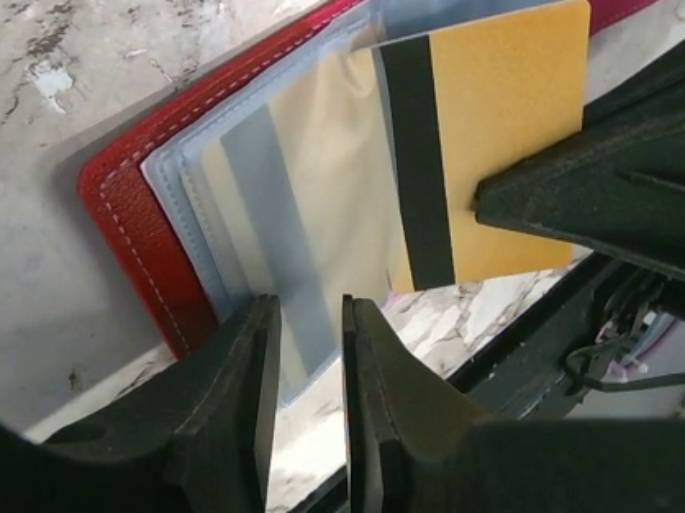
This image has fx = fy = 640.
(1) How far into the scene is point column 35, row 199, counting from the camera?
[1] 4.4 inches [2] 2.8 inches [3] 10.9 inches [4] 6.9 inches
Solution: 1
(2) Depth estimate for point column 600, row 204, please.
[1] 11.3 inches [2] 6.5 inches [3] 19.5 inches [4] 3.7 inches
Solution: 2
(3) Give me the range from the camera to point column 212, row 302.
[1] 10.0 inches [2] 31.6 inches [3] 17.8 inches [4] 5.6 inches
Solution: 4
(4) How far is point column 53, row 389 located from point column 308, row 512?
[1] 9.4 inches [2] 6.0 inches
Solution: 2
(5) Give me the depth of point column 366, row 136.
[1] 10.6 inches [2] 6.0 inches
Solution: 2
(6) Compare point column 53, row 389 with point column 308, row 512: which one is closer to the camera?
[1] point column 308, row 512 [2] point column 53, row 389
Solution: 2
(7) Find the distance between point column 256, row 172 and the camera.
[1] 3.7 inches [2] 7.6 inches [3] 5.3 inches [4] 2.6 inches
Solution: 3
